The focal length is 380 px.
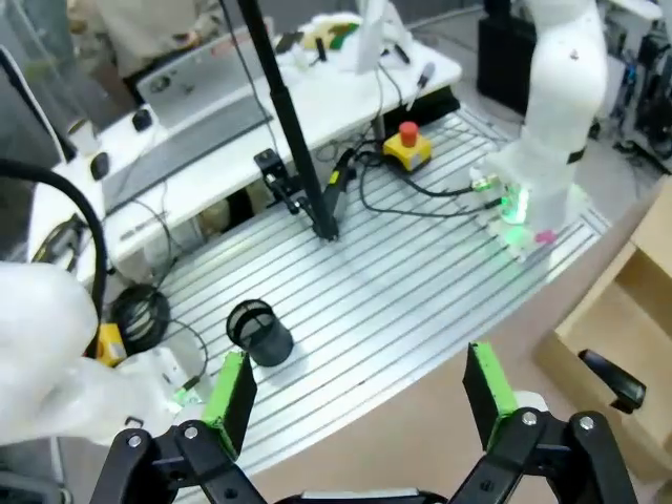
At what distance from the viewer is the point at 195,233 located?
0.822 metres

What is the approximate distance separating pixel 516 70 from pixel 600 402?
80.57 inches

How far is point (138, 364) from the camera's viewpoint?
552mm

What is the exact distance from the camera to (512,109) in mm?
2028

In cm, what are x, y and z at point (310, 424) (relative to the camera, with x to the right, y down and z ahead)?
(-4.0, 25.8, 55.8)

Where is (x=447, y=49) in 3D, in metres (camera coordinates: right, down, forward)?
(0.926, -1.737, 2.743)

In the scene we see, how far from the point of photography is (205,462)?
82 millimetres

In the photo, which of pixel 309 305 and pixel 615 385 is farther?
pixel 309 305

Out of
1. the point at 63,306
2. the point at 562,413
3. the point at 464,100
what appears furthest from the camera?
the point at 464,100

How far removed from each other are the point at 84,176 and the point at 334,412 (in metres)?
0.908

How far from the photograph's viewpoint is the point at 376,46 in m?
0.840

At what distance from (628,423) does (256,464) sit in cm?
51.6

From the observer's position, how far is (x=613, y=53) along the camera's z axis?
1.495 m

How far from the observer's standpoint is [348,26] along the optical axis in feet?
3.613

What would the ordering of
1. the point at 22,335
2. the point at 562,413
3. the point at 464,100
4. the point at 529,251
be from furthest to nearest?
the point at 464,100
the point at 529,251
the point at 562,413
the point at 22,335

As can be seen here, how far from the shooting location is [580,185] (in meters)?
1.683

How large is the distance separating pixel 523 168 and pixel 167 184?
728 mm

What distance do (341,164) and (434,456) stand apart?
618mm

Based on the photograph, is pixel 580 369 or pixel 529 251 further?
pixel 529 251

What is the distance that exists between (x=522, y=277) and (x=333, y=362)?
36.3 centimetres

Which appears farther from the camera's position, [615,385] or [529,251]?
[529,251]

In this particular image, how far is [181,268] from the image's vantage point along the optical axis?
0.776 meters

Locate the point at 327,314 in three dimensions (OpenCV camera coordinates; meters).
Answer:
(-0.016, 0.096, 0.663)
